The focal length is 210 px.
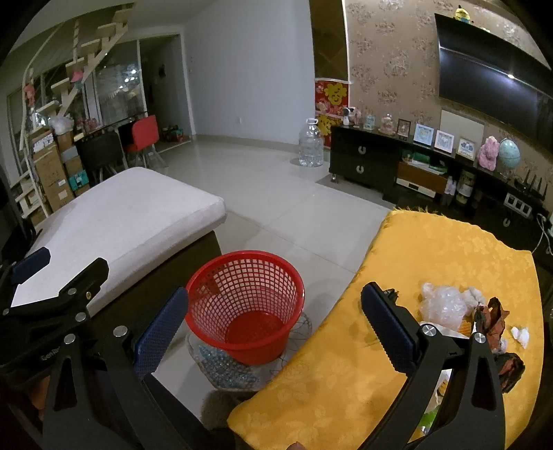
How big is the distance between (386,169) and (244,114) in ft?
6.368

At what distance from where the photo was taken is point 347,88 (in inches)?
57.04

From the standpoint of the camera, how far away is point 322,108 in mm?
1705

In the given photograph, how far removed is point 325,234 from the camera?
1094mm

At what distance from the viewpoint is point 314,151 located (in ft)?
5.947

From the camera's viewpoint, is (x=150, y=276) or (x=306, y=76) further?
(x=306, y=76)

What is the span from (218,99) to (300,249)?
2655mm

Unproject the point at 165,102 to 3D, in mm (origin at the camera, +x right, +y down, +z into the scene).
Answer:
(-2289, -2606, 3458)

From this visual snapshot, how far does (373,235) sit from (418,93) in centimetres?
119.2

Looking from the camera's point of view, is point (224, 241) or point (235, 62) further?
point (235, 62)

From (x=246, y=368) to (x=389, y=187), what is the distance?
135.9cm

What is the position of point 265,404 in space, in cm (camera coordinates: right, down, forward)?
(-1.2, 22.5, 20.3)

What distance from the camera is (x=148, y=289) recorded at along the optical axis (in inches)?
19.73

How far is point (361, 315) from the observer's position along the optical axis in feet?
0.986

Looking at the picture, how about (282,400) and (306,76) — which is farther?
(306,76)

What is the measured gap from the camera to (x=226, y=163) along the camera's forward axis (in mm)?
2112

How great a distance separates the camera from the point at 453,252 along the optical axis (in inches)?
14.92

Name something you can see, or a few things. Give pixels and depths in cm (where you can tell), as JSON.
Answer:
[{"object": "table", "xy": [432, 262], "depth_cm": 36.7}, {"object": "basket", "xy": [245, 308], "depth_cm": 49.5}, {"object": "bed", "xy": [121, 218], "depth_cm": 50.4}, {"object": "water jug", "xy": [311, 143]}, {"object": "floor", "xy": [276, 207], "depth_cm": 133.6}, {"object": "globe", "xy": [509, 153]}]
